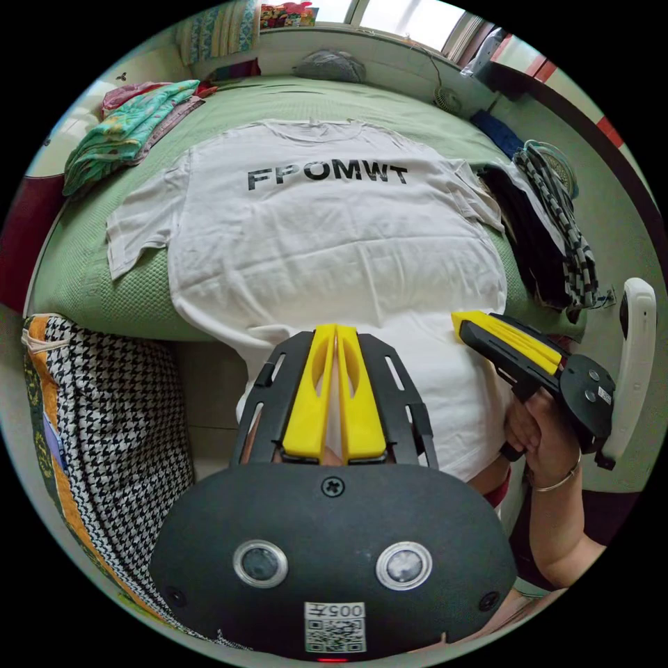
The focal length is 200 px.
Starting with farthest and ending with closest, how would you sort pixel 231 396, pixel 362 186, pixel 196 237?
1. pixel 231 396
2. pixel 362 186
3. pixel 196 237

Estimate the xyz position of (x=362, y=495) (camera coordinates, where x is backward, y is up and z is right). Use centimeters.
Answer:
(-4.5, -4.5, 0.7)

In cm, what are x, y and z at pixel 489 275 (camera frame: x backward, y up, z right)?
(-29.9, 12.2, 29.7)

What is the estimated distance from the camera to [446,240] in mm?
290

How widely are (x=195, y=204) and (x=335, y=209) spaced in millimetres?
240

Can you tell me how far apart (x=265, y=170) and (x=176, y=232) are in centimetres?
18.6

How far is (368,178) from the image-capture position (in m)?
0.294

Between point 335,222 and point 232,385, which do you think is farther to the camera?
point 232,385

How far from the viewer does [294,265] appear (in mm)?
256

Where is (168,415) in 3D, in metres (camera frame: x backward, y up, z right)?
(-0.485, -0.260, -0.574)

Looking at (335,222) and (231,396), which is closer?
(335,222)

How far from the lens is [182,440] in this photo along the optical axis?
549mm

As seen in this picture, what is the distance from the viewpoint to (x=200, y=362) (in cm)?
64.1

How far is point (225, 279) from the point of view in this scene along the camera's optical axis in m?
0.239

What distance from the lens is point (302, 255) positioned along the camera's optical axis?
257 millimetres

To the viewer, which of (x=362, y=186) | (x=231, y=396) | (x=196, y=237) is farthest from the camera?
(x=231, y=396)

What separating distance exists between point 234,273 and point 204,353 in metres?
0.565

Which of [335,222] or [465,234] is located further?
[465,234]

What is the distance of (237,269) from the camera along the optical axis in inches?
9.50

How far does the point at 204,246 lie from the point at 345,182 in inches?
10.18

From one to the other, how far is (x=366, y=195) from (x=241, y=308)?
0.276m

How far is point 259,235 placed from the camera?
9.75 inches

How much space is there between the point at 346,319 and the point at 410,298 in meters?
0.107
